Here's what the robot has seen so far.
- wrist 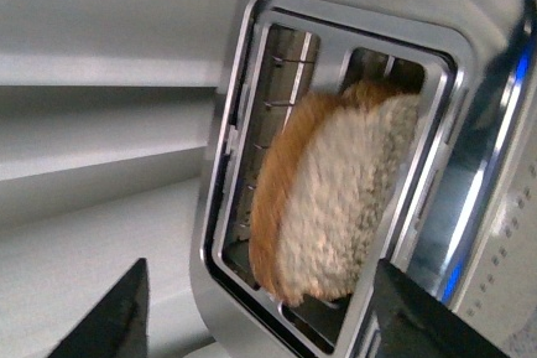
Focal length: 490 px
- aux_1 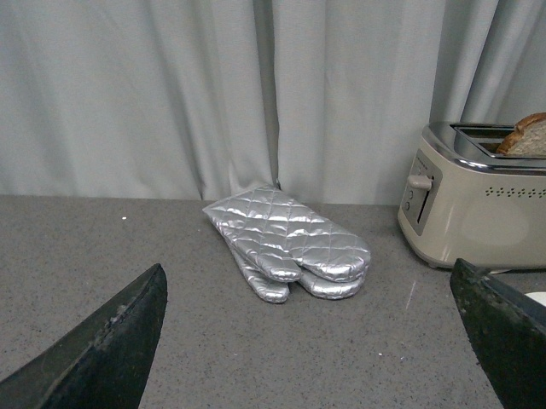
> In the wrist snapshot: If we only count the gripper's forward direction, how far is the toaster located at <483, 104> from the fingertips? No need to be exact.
80 mm or so.
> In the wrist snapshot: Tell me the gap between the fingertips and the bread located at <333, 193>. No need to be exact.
The fingertips are 111 mm from the bread located at <333, 193>.
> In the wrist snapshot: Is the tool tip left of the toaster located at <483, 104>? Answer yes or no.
yes
